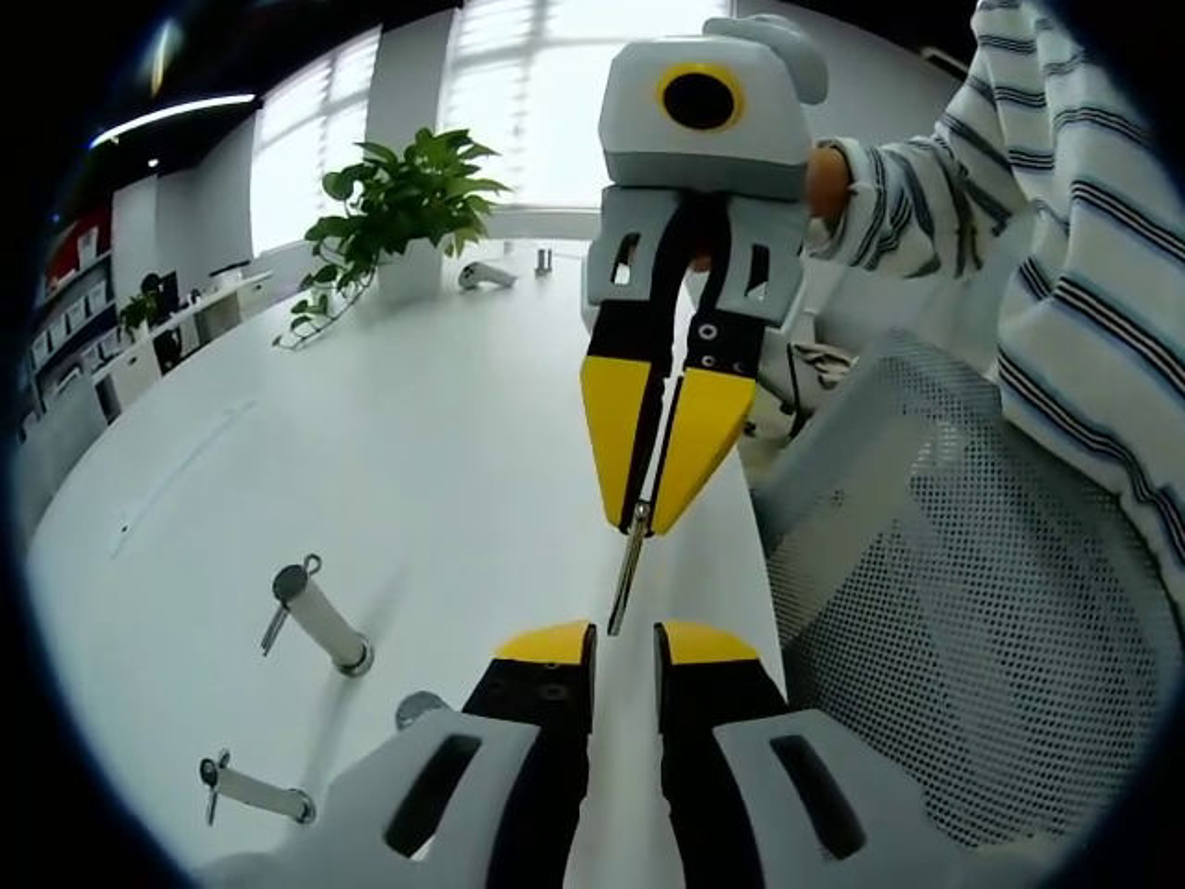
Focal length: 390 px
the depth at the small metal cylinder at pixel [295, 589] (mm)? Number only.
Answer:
106
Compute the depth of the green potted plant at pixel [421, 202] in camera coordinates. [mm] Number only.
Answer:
516
